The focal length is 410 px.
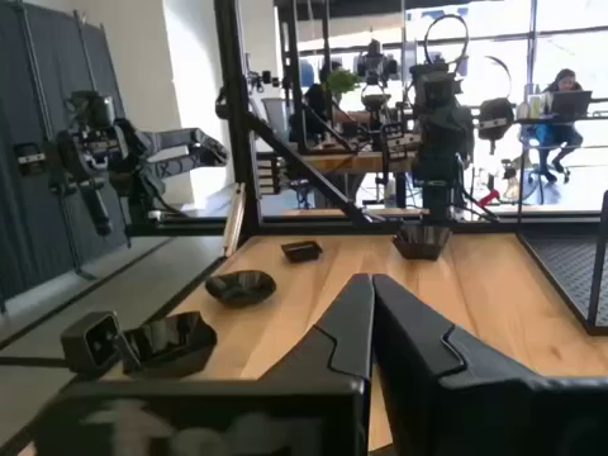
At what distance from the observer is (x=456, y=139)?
580 millimetres

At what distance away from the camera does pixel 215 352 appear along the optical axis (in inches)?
17.58

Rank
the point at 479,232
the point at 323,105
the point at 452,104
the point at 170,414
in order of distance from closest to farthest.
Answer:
the point at 170,414 < the point at 452,104 < the point at 479,232 < the point at 323,105

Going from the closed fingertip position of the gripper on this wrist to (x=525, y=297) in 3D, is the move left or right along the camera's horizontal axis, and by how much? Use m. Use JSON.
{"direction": "right", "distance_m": 0.255}

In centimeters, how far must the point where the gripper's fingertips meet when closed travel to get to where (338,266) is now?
53.6

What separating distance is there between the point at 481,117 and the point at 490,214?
24.1 centimetres

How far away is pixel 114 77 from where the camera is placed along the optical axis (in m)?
3.544

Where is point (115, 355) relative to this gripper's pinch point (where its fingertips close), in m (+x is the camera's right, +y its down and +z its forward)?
(-0.209, 0.111, 0.327)

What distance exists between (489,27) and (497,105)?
13.926 feet

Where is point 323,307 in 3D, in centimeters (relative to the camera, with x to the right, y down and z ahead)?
(2.6, 10.0, 52.2)

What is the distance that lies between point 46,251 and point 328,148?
2.110 meters

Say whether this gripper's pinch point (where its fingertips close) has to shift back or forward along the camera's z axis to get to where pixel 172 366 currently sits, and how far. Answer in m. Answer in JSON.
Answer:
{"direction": "forward", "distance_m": 0.281}

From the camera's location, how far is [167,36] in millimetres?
3642

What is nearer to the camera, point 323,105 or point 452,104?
point 452,104

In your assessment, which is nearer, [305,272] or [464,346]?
[464,346]

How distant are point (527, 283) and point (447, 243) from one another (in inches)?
7.18

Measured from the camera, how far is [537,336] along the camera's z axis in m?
0.410

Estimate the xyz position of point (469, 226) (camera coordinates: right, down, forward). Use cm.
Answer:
(30.2, -0.4, 72.8)

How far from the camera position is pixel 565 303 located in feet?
1.529

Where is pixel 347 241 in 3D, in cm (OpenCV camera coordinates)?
(8.2, 2.4, 75.7)

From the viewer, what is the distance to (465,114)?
56.7 centimetres

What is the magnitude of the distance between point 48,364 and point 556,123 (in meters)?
4.229

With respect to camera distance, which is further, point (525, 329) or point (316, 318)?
point (316, 318)

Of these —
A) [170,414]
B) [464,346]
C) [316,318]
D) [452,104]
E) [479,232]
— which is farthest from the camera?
[479,232]

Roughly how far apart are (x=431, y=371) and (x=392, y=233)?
716 mm

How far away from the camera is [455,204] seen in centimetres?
74.2

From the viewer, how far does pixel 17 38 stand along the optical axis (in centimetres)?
270.1
